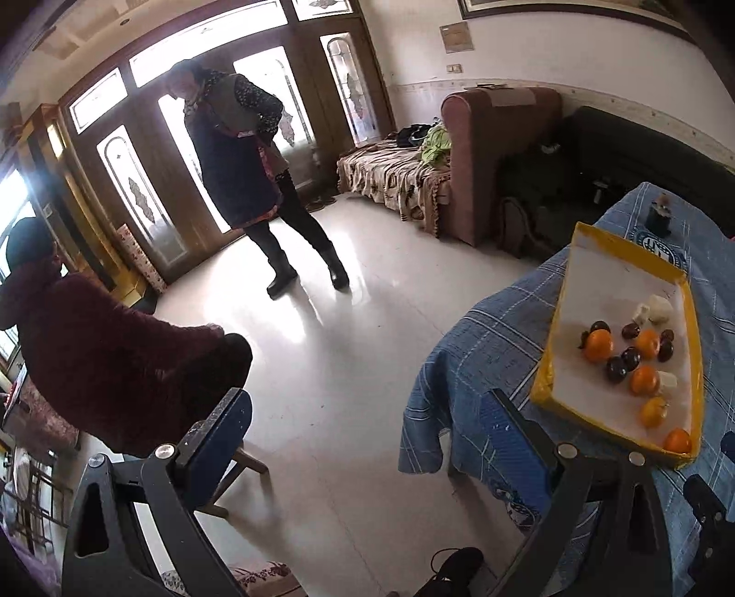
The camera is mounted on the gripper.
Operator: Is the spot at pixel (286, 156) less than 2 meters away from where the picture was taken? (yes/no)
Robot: No.
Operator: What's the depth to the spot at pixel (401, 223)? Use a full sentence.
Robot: Measured from the camera, the spot at pixel (401, 223) is 2.01 meters away.
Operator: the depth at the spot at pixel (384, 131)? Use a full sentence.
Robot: The distance from the camera to the spot at pixel (384, 131) is 2.81 meters.
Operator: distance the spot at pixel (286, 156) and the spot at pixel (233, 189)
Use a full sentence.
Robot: The vector from the spot at pixel (286, 156) to the spot at pixel (233, 189) has a length of 1.81 meters.
